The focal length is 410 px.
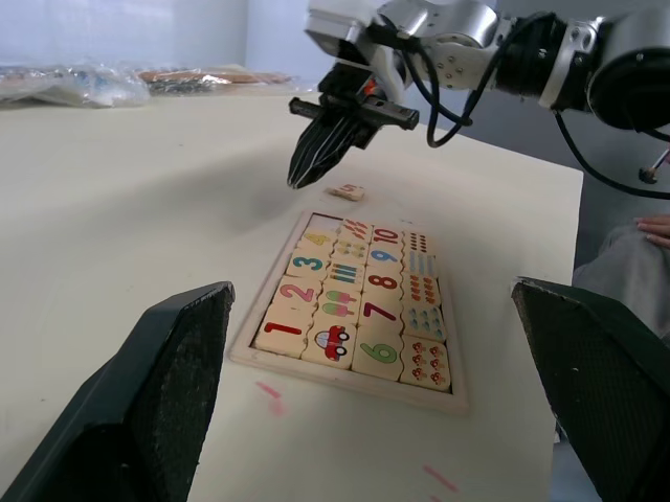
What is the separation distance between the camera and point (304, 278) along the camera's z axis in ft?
0.93

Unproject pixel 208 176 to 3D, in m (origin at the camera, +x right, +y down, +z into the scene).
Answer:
(-0.124, -0.071, 0.407)

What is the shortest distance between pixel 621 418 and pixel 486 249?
1.096ft

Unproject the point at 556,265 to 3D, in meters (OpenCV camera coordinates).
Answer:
(0.208, 0.016, 0.385)

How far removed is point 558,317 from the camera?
8.4 centimetres

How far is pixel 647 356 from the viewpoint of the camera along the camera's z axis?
63mm

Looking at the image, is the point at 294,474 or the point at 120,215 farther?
the point at 120,215

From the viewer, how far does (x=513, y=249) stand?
396mm

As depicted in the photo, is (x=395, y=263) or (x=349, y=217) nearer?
(x=395, y=263)

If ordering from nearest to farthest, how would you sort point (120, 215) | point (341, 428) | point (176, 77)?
point (341, 428) → point (120, 215) → point (176, 77)

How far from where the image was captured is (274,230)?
33.8 centimetres

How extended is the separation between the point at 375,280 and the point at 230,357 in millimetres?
123

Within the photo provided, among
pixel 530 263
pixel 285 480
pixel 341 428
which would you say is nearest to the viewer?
pixel 285 480

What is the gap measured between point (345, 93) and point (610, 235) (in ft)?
2.83

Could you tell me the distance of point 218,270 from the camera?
27.7 cm

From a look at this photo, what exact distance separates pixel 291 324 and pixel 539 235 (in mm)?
320

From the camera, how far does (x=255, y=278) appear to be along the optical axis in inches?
10.89

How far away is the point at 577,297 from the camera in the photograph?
3.20 inches

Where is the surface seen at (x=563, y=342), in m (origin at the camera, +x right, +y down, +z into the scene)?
(0.045, 0.019, 0.081)

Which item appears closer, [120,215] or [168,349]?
[168,349]

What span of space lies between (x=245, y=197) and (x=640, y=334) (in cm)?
34.5

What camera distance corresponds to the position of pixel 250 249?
30.8 cm

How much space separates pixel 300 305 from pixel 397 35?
0.20m
